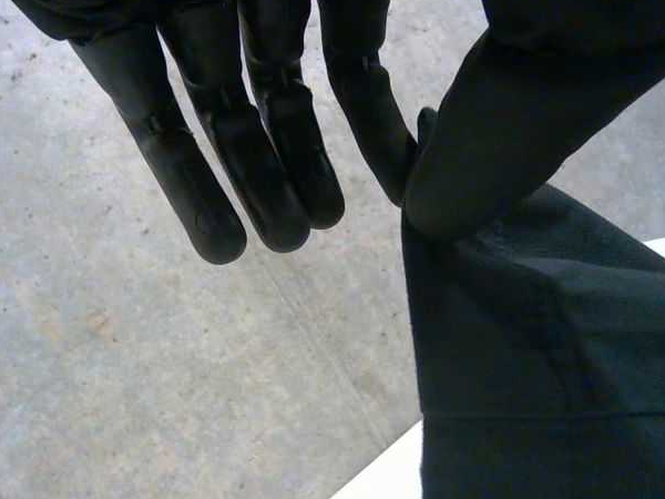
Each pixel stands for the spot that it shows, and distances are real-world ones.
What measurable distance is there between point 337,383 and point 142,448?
29.3 centimetres

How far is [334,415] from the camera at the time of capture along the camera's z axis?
67.9 centimetres

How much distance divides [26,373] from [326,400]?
0.415 meters

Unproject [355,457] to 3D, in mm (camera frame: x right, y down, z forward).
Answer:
(36, 328, 678)

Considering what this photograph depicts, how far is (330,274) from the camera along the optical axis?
71.8 centimetres

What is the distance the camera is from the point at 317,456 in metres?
0.661

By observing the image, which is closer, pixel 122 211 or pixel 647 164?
pixel 122 211

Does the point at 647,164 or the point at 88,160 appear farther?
the point at 647,164

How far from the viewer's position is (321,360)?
2.259ft

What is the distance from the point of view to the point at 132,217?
63.9 centimetres

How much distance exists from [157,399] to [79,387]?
4.03 inches

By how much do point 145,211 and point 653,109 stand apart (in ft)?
3.776

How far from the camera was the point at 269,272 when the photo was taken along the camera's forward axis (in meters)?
0.687

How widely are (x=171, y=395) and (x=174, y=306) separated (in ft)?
0.412

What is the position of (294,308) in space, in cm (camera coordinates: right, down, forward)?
(-6.0, 9.4, 68.9)

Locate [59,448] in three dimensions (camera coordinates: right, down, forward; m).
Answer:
(-0.357, 0.260, 0.563)

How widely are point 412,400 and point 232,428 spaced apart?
0.974ft

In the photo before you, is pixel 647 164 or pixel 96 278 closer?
pixel 96 278

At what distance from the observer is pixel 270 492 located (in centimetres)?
63.1

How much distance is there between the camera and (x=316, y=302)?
0.702 m

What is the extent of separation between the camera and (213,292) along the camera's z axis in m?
0.656
